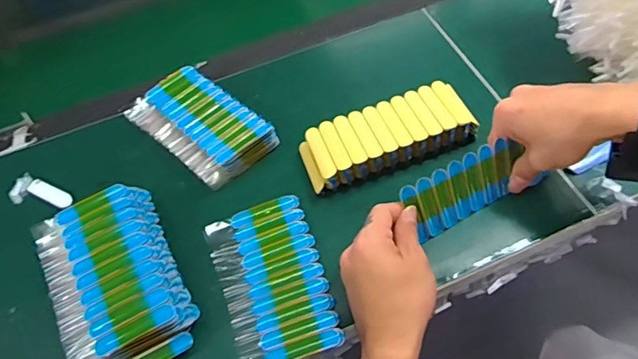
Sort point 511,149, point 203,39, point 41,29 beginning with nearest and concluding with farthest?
point 511,149
point 41,29
point 203,39

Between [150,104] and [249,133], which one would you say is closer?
[249,133]

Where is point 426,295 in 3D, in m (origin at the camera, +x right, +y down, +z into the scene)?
(0.082, 0.088, 0.366)

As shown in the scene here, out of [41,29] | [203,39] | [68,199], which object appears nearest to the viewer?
[68,199]

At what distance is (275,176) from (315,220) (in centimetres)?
7.2

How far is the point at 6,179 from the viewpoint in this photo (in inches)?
22.04

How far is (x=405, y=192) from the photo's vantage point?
40.5 cm

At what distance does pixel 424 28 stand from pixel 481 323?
76.3cm

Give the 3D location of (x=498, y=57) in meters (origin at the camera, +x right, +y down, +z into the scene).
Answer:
(0.211, -0.144, 0.557)

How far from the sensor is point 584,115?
0.343 meters

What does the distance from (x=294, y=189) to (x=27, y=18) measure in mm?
991

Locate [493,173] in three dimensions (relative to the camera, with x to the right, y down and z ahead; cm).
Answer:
(15.7, -0.5, 42.6)

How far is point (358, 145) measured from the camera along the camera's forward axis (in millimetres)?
465

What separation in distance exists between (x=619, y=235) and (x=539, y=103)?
38.31 inches

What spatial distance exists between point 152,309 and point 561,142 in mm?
346

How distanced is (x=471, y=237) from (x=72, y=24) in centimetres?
119.7

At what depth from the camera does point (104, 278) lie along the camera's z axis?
0.429 metres

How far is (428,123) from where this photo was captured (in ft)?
1.531

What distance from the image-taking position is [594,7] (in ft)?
1.520

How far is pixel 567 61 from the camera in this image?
53.0 cm

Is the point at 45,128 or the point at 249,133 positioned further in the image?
the point at 45,128

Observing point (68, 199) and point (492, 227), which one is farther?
point (68, 199)

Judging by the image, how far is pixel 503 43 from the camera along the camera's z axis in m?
0.566
